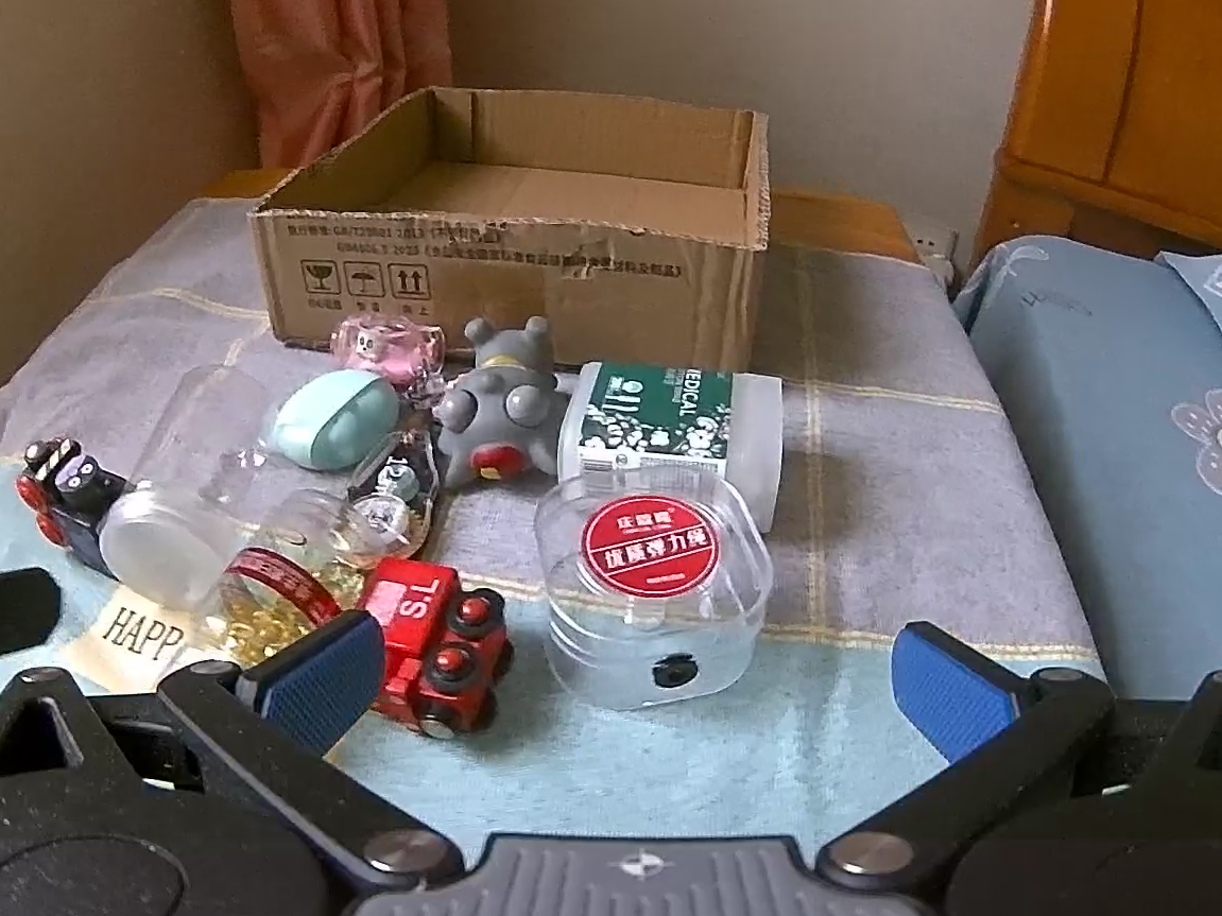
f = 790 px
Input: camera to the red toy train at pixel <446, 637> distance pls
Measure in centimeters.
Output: Approximately 23.9 centimeters.
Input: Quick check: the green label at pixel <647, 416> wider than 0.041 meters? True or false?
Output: true
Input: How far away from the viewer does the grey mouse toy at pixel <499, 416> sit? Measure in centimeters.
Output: Roughly 31.1 centimeters.
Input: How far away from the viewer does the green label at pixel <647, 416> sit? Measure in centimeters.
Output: Close to 30.1 centimeters.
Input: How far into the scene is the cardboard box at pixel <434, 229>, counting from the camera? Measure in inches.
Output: Approximately 13.6 inches.
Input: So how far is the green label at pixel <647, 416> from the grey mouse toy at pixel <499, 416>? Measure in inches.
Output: 2.3 inches
